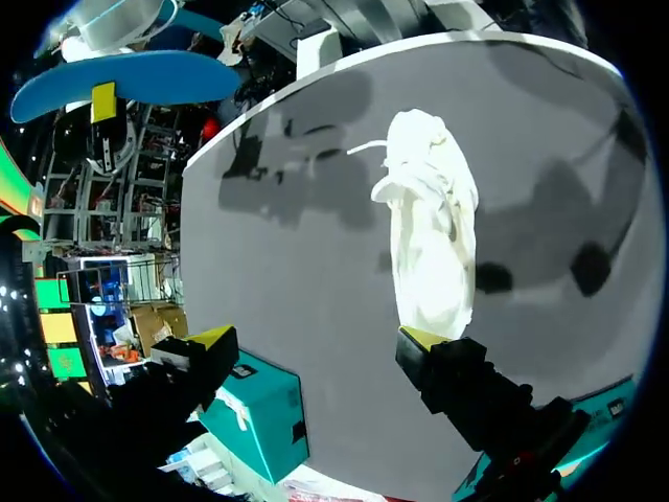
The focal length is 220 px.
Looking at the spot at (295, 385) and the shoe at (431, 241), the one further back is the spot at (295, 385).
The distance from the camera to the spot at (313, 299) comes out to 37.9 cm.
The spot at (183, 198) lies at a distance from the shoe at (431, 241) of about 89.1 cm.
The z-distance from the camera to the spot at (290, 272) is 40.9 cm.
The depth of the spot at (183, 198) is 74.0 cm.
